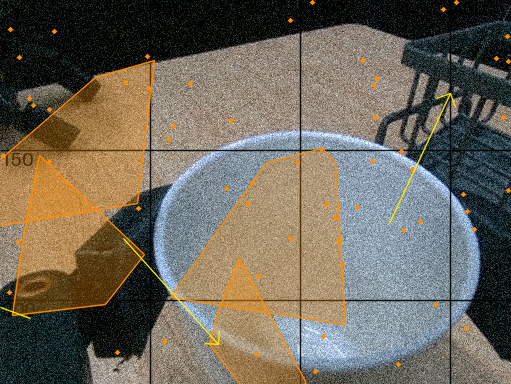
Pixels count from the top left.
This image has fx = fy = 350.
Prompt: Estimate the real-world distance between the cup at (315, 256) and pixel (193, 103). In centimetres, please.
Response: 27.2

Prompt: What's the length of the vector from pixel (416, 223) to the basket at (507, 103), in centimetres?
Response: 9.3

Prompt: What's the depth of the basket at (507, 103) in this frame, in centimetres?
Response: 14.0

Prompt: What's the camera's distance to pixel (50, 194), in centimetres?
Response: 24.9

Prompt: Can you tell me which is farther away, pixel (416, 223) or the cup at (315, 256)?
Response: cup at (315, 256)

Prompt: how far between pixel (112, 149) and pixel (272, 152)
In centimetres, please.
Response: 23.2

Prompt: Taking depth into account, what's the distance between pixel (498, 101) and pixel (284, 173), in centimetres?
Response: 10.7

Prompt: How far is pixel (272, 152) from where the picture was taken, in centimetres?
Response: 9.9

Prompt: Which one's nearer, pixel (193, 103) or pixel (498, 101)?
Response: pixel (498, 101)

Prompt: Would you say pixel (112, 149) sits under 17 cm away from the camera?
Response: No.

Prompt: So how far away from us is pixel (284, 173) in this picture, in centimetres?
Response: 10.4

